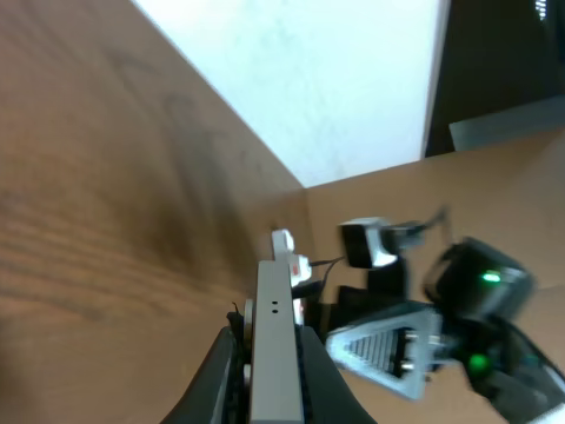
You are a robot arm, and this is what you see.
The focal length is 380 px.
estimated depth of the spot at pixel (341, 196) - 120.0 cm.
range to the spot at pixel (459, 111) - 103.3 cm.
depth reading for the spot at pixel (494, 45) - 76.5 cm.
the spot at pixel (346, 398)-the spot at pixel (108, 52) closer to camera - The spot at pixel (346, 398).
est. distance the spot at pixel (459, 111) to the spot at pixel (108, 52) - 93.3 cm.
